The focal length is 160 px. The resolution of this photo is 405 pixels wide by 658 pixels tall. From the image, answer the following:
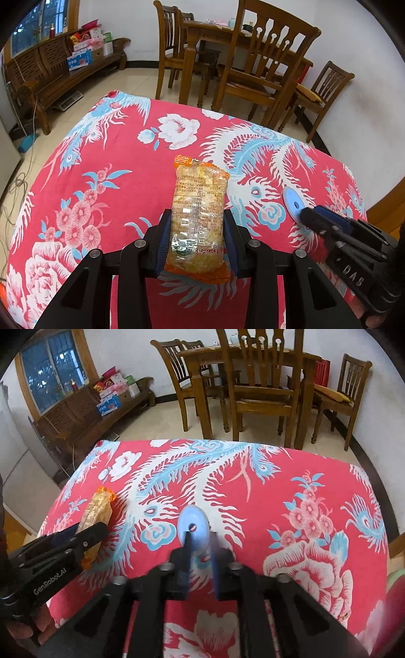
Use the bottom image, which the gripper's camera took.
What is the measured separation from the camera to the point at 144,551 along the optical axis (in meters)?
0.142

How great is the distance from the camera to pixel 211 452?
21.9 cm

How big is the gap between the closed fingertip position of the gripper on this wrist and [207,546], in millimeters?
8

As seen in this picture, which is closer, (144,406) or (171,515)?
(171,515)

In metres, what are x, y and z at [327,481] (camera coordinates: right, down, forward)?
(0.166, -0.020, 0.155)

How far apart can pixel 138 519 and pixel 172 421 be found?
172.8cm

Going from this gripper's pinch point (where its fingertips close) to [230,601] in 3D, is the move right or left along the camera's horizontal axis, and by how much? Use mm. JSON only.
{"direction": "right", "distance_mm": 23}

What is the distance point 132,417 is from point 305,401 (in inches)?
90.90

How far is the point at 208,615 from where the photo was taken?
9.8 cm

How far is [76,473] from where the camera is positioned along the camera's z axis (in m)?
0.269

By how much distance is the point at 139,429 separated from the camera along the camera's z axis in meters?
1.686

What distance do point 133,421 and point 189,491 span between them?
2.283m

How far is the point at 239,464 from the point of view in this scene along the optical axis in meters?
0.194

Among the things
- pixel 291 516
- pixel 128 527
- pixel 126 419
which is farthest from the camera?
pixel 126 419

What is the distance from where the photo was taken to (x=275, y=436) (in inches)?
44.38

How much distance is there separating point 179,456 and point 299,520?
0.181m

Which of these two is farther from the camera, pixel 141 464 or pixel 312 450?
pixel 312 450

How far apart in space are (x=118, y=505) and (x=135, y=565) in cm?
8.8

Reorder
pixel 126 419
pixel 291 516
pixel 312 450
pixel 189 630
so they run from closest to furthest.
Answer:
pixel 189 630 → pixel 291 516 → pixel 312 450 → pixel 126 419

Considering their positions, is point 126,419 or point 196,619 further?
point 126,419

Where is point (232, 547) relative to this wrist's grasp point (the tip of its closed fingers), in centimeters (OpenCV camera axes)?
(2.7, 0.9, 0.3)

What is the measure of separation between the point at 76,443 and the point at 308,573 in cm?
177.8

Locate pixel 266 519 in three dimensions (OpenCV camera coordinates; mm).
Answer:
(64, 23, 142)

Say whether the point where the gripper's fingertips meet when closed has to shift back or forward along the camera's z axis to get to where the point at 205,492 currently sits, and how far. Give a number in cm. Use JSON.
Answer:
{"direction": "forward", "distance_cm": 4.6}

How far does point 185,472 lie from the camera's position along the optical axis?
20.1 cm

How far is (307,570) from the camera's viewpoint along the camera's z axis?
0.338ft

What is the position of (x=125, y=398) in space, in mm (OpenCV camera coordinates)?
(-1091, -1407, 1724)
